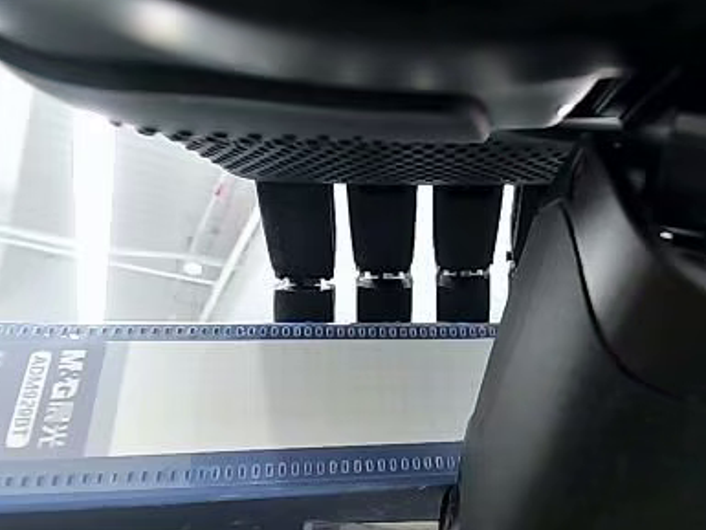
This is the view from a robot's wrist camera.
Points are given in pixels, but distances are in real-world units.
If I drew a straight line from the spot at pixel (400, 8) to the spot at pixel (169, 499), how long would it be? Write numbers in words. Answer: four inches
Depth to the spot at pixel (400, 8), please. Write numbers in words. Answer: two inches
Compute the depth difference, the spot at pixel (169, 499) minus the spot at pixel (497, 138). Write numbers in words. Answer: one inch
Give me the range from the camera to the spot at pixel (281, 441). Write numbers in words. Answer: four inches
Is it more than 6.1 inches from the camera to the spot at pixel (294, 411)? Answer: no
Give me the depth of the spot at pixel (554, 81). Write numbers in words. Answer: two inches
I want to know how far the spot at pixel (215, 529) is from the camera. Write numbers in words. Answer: five inches
